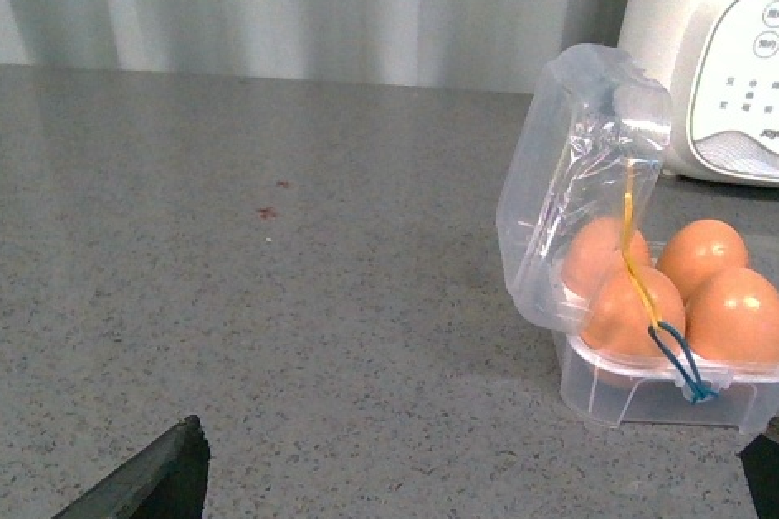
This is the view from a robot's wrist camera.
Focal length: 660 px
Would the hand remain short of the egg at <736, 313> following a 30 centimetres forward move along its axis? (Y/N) N.
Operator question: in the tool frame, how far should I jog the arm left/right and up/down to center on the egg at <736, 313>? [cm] 12 centimetres right, 6 centimetres down.
